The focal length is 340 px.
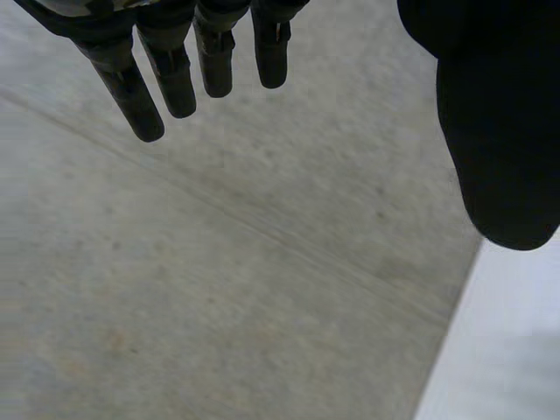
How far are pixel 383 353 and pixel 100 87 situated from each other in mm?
647

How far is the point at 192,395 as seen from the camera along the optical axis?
0.47 m

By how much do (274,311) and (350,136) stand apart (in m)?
0.31

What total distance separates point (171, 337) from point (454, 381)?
37.0cm

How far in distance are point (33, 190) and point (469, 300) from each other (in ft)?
2.26

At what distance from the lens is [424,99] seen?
1.929 ft

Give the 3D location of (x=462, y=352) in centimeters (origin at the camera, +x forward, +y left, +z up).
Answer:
(40.8, -21.8, -16.7)

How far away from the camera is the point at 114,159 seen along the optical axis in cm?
57.4

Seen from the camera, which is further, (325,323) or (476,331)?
(325,323)

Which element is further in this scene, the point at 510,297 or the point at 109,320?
the point at 109,320

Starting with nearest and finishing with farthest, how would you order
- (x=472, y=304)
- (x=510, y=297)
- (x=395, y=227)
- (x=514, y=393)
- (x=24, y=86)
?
(x=514, y=393), (x=510, y=297), (x=472, y=304), (x=395, y=227), (x=24, y=86)

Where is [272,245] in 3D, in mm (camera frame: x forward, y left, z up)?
(523, 13, -49)

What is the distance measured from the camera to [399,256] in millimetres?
512

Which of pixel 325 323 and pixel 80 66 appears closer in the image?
pixel 325 323

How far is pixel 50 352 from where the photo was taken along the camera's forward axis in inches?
19.16

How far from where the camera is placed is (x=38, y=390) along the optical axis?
1.550 feet

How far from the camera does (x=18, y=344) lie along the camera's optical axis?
1.611 feet

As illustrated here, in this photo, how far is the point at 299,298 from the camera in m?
0.50

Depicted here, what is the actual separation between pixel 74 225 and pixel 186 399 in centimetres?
31.7

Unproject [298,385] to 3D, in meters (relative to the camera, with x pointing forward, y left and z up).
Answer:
(0.465, -0.024, -0.235)

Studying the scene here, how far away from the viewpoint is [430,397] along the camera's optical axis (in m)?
0.43

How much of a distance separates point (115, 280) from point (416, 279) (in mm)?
447

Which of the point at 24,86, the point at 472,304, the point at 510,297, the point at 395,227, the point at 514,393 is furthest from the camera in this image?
the point at 24,86
